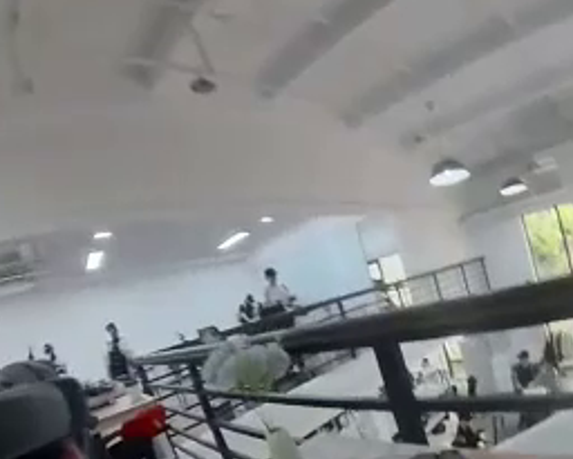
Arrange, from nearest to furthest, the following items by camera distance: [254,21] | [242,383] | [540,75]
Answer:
[242,383], [254,21], [540,75]

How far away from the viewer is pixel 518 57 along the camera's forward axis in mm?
3693

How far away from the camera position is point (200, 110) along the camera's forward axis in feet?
13.921

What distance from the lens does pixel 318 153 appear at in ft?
16.441

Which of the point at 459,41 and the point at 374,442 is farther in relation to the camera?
the point at 459,41

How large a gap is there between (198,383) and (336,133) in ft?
13.984

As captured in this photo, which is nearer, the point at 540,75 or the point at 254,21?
the point at 254,21

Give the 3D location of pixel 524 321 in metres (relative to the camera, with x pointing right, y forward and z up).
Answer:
(0.405, 0.474, -0.155)

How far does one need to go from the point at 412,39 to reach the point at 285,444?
428.7 cm

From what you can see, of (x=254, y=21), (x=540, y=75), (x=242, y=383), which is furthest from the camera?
(x=540, y=75)

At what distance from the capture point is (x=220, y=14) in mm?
3126

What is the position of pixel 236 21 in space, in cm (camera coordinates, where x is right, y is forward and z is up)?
(-58.7, 326.4, 194.5)

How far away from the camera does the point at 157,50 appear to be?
3.286m

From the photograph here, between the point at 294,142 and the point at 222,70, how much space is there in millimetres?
1341

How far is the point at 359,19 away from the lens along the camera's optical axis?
3201 mm

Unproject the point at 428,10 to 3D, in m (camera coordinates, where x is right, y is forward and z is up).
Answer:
(1.272, 3.190, 2.393)

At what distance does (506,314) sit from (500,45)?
426.8 cm

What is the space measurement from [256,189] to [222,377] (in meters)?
3.872

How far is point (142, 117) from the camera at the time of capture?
384.2cm

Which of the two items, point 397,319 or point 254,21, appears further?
point 254,21

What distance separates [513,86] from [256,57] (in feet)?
12.166

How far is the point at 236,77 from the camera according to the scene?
4.059 metres

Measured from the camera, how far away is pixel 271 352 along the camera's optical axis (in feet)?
2.140
